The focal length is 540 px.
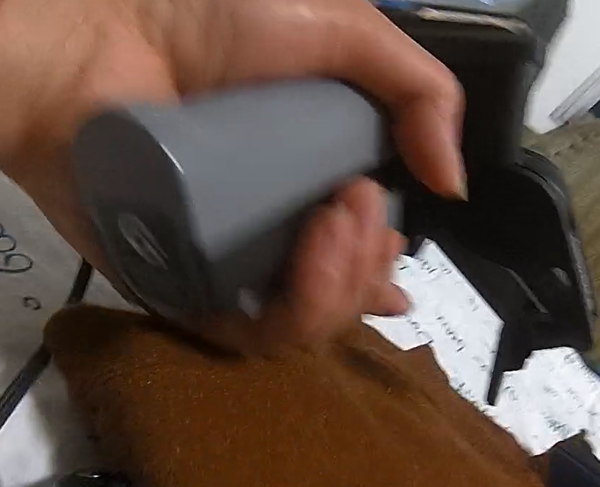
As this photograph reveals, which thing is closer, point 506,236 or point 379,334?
point 506,236

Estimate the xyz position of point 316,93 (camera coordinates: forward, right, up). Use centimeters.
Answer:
(11.8, 0.3, 3.4)

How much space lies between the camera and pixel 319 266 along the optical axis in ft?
0.394

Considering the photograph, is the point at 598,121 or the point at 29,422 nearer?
the point at 29,422

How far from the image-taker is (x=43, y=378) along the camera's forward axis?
127 millimetres

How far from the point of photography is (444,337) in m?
0.399

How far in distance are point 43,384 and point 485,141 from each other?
0.478 feet

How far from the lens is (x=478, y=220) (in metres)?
0.182

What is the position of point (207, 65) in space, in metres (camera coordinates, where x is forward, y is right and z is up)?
(0.110, -0.020, 0.038)

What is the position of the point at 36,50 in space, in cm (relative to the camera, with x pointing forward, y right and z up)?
(8.6, -4.9, 3.7)

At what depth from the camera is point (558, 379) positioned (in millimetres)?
588

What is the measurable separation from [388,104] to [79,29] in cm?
7.6

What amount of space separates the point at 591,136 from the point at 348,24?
134.9 cm

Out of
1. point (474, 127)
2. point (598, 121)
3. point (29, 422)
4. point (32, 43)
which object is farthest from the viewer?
point (598, 121)

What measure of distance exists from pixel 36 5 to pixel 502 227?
0.157 metres

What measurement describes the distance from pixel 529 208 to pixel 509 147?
2.3 cm

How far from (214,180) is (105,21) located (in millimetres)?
41

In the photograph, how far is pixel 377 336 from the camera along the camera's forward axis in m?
0.303

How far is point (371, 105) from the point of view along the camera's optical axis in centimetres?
12.9

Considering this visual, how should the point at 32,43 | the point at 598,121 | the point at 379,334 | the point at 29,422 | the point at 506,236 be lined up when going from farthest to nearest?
the point at 598,121 > the point at 379,334 > the point at 506,236 > the point at 29,422 > the point at 32,43

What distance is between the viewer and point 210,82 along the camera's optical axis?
0.112m

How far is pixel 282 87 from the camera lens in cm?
11.4
